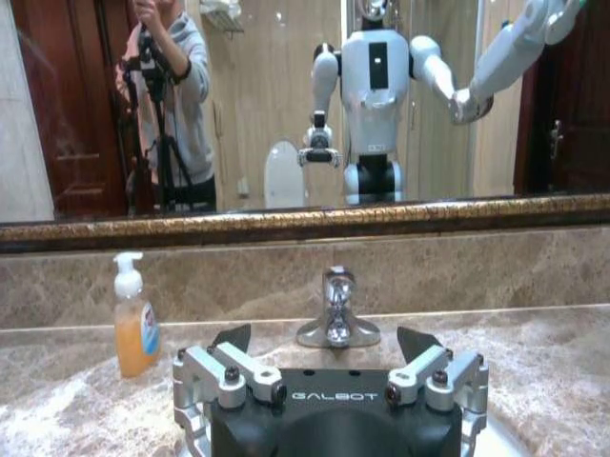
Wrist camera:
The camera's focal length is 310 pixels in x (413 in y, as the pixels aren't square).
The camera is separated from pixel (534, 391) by 17.3 inches.
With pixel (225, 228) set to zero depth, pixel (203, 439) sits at -17.3 inches.
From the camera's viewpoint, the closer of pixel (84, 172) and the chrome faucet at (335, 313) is the chrome faucet at (335, 313).
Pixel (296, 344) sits 22.2 inches from the camera.
